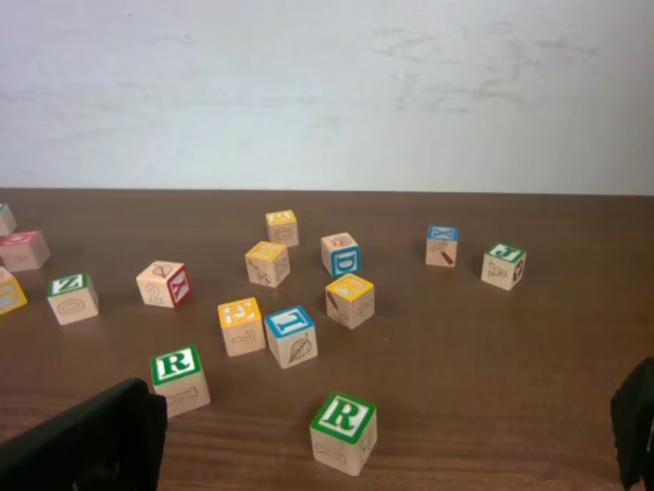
Query: would the yellow-faced cube near 350,291 be more than 9 centimetres across
Yes or no?
Result: No.
